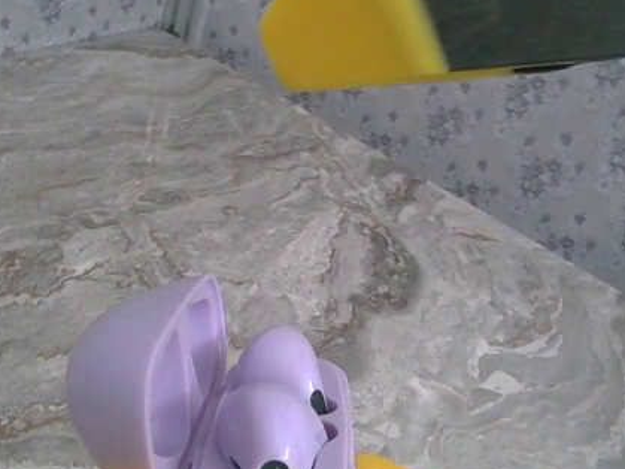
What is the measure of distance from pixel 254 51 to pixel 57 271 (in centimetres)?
48.5

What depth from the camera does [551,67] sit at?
0.11 metres

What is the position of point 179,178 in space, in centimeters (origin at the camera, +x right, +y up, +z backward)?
(-10.8, 4.5, -46.9)

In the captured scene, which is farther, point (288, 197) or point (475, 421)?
point (288, 197)

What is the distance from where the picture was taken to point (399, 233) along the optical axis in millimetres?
518

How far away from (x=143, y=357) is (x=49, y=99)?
0.50 meters

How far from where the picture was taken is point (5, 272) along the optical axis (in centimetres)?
32.8

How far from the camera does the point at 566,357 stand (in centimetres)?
46.0

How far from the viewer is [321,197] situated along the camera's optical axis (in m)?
0.52

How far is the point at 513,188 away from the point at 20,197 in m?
0.51

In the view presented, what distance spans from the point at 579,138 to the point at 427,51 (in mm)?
577

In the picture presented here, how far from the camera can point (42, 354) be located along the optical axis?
0.964 feet

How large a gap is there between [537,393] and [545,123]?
0.32 metres

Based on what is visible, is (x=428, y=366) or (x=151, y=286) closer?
(x=151, y=286)

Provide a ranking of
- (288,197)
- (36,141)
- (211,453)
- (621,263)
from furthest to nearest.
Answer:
1. (621,263)
2. (288,197)
3. (36,141)
4. (211,453)

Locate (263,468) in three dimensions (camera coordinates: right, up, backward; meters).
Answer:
(-0.005, -0.026, -0.062)

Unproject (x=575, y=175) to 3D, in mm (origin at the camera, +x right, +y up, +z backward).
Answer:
(270, 60, -635)

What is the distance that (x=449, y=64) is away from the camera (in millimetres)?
104

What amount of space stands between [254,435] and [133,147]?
452mm

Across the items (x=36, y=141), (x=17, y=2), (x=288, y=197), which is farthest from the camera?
(x=17, y=2)

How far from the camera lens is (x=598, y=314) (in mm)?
530

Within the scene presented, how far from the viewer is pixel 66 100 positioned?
50.4cm

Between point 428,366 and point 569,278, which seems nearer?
point 428,366
